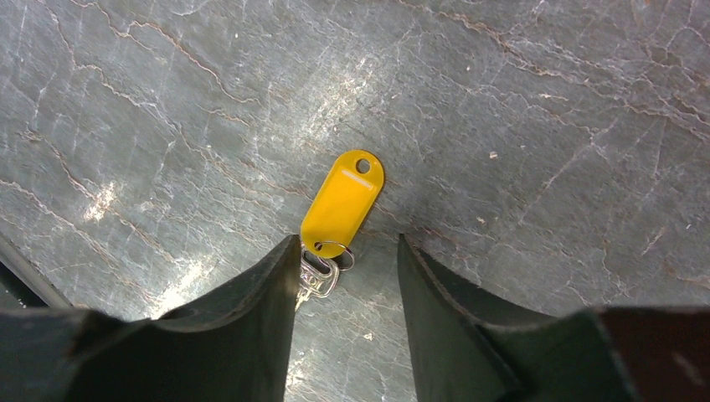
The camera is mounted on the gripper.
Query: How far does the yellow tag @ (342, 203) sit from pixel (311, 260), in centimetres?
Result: 3.2 centimetres.
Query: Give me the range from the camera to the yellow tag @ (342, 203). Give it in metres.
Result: 0.150 metres.
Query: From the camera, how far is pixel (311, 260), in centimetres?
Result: 16.3 centimetres.
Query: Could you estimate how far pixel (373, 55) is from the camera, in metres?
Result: 0.141 metres.
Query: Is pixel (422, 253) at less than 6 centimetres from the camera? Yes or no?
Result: No.
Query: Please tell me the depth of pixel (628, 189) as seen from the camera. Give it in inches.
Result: 5.1 inches.
